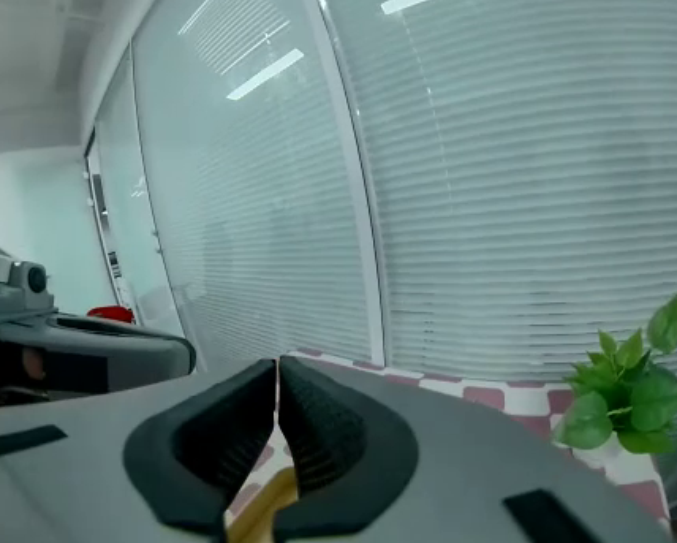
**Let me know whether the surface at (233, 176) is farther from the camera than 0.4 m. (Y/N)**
Y

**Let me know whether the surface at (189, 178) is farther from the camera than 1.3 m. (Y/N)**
N

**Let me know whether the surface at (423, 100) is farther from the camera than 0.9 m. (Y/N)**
N

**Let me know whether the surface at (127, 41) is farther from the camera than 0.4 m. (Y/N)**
Y

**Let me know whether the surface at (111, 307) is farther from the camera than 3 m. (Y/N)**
N

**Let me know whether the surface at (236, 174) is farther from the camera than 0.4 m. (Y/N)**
Y

